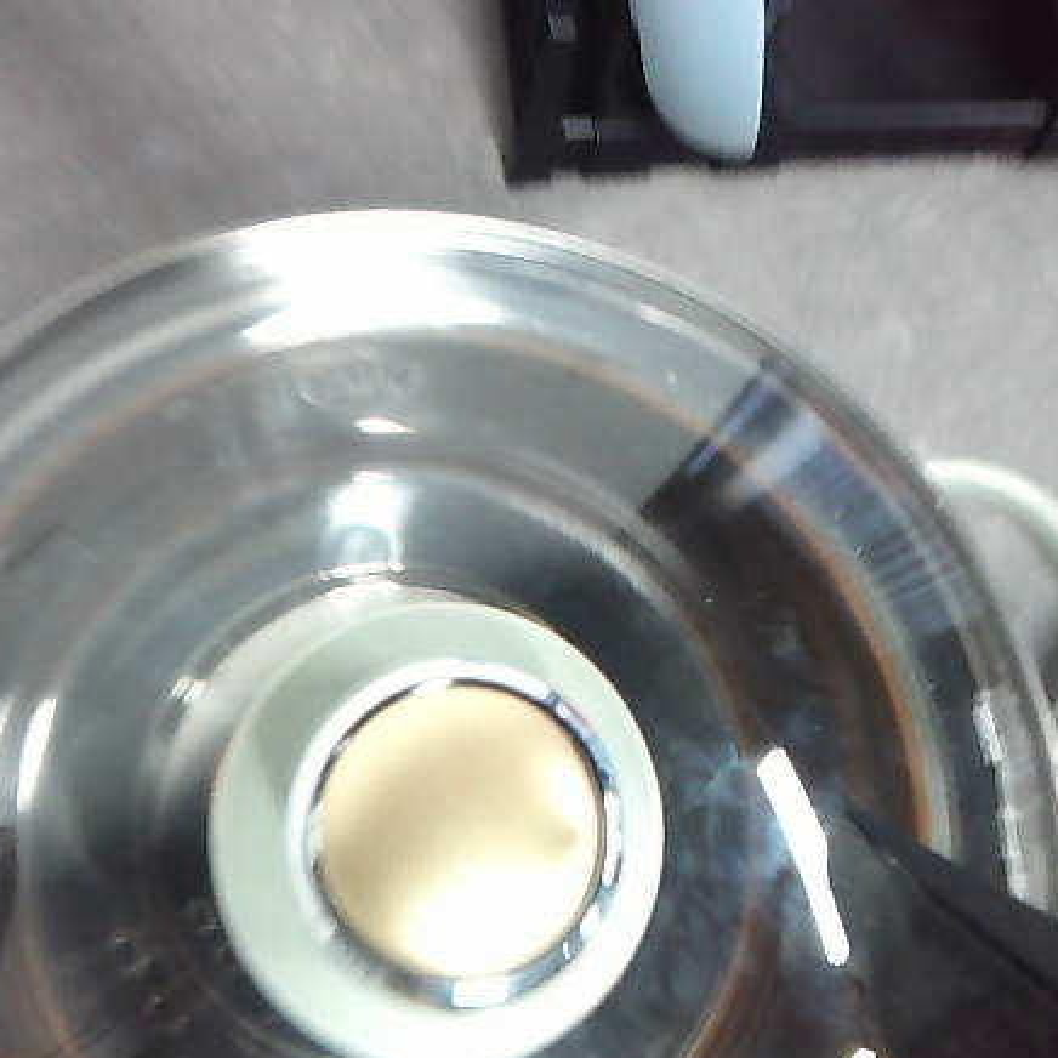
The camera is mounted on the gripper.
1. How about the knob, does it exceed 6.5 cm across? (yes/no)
No.
